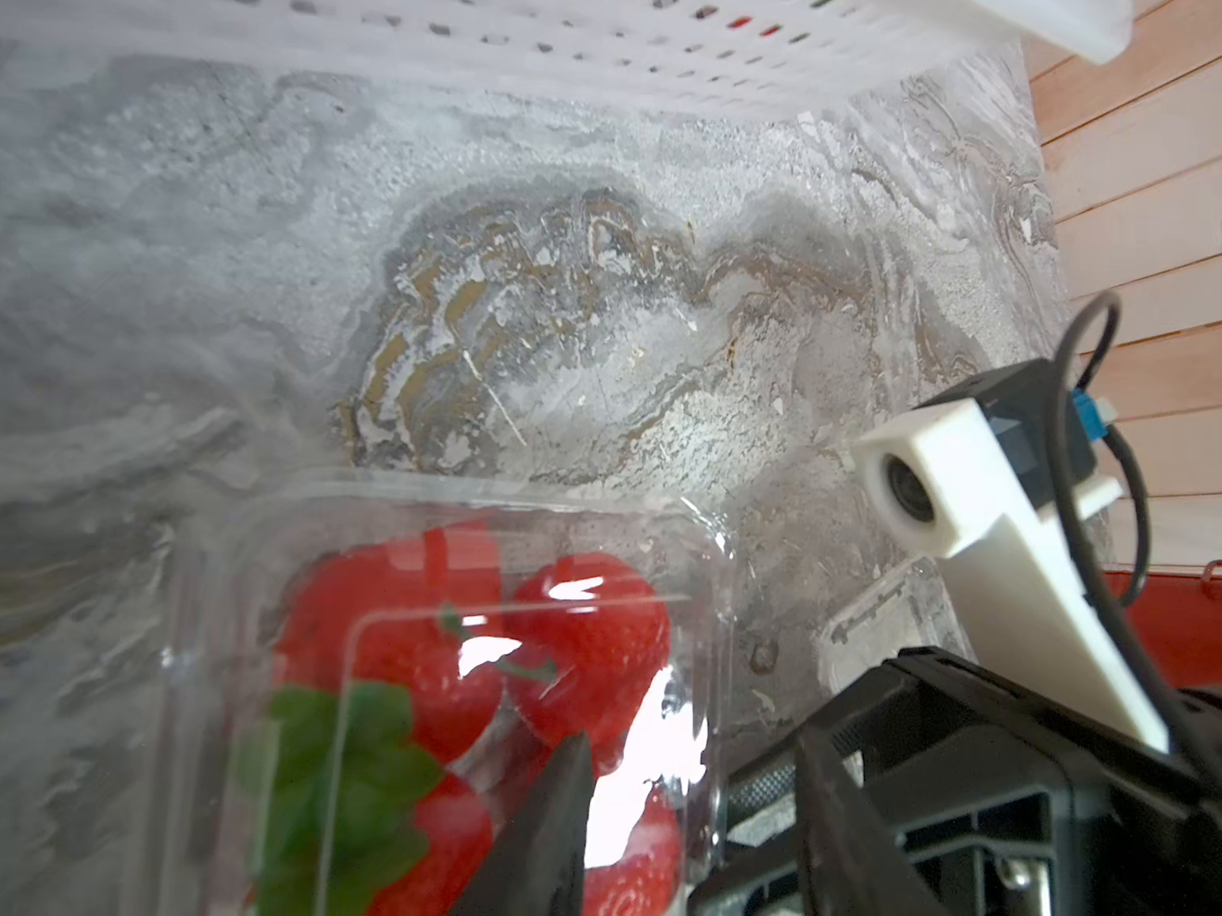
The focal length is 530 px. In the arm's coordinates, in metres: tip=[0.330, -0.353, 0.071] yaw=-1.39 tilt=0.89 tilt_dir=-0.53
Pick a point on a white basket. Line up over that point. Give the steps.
White basket: pixel (707, 39)
Going straight down, the gripper lands at: (559, 691)
Gap right in the image: about 0.005 m
Gap up in the image: about 0.140 m
Image right, in the arm's axes = (cos(yaw), sin(yaw)) = (cos(-1.39), sin(-1.39)) = (0.180, -0.984)
Image up, in the arm's axes = (-sin(yaw), cos(yaw)) = (0.984, 0.180)
Move = gap right * image right + gap up * image up = 0.005 * (0.180, -0.984) + 0.140 * (0.984, 0.180) = (0.139, 0.020) m
Goal = tip + move = (0.330, -0.353) + (0.139, 0.020) = (0.469, -0.333) m
Length of the move = sqrt(0.139^2 + 0.020^2) = 0.140 m
Lined up to begin with (within 0.02 m)? 0.140 >= 0.02, so no
